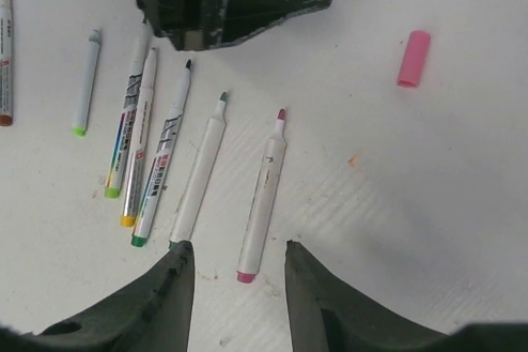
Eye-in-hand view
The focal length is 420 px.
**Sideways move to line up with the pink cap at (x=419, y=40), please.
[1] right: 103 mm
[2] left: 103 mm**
[1]

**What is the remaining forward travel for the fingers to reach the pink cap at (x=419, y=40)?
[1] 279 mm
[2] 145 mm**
[2]

